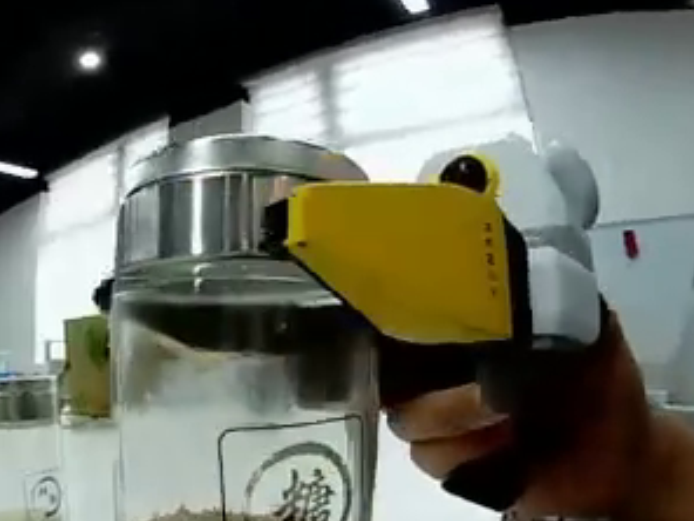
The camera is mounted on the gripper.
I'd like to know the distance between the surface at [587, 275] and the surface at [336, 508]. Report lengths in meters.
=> 0.08
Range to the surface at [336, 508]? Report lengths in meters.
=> 0.08
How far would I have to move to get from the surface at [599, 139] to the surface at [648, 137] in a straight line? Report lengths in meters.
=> 0.27
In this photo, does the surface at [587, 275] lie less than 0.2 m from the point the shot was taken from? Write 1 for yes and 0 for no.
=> 1
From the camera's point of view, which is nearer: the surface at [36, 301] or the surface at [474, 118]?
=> surface at [474, 118]
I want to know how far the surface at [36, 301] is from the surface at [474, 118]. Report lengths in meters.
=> 3.72
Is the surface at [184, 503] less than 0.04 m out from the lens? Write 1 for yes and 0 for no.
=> 0
